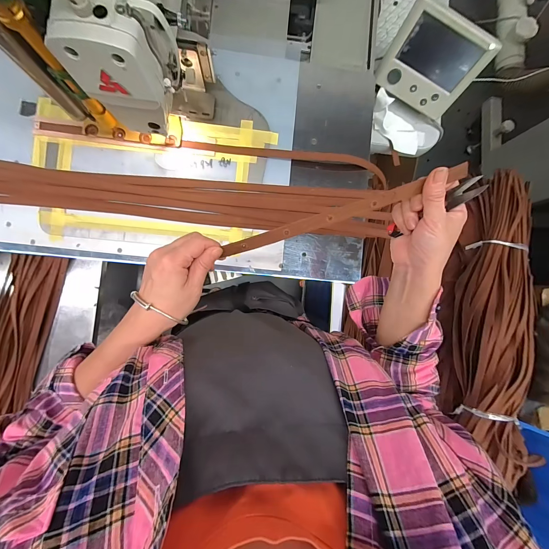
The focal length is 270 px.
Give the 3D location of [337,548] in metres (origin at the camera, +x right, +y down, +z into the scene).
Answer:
(0.035, 0.154, 0.150)

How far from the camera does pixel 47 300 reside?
748 mm

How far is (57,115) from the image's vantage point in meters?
0.52

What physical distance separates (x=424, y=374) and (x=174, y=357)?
1.001ft

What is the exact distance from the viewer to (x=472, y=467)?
21.1cm

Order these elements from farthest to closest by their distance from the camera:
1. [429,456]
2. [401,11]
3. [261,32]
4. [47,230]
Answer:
[401,11], [261,32], [47,230], [429,456]

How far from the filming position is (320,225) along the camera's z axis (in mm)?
297

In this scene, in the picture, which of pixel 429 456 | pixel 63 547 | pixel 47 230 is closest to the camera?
pixel 63 547

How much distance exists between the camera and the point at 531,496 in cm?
133.1

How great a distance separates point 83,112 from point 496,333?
106.5 cm

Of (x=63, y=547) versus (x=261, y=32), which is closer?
(x=63, y=547)

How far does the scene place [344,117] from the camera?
22.68 inches

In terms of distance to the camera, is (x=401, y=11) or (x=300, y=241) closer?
(x=300, y=241)

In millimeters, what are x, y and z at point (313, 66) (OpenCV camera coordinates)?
(83, -449, 583)

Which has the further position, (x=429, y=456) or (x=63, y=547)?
(x=429, y=456)

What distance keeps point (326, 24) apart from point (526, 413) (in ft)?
4.05

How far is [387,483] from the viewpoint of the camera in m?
0.17

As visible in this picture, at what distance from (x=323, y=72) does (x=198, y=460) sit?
70.8 cm

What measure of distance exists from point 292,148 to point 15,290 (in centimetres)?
81.7

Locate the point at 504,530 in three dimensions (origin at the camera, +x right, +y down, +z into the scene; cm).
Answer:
(15.3, 17.1, 17.7)

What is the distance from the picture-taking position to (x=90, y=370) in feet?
0.94

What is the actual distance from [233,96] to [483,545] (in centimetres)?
69.1

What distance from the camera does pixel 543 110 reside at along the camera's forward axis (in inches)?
47.57
